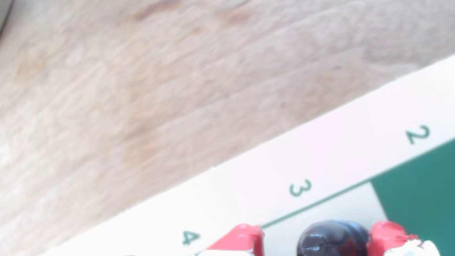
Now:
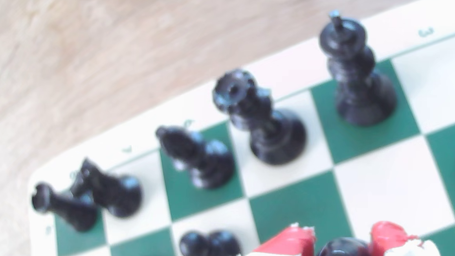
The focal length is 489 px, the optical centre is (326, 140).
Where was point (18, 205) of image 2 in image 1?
out of view
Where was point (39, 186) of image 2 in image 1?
out of view
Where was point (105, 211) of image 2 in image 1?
out of view
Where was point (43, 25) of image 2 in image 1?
out of view
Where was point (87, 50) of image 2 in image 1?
out of view
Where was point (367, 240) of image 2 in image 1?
out of view
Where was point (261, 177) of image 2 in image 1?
out of view
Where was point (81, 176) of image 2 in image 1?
out of view
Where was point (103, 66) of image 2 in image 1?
out of view
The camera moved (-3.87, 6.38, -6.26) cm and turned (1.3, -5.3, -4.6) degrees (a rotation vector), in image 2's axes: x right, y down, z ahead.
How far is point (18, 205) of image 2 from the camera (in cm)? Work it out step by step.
Match in image 1: out of view, so can't triangulate
Depth ≈ 22.7 cm
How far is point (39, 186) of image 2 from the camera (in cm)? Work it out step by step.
Match in image 1: out of view, so can't triangulate
Depth ≈ 18.4 cm
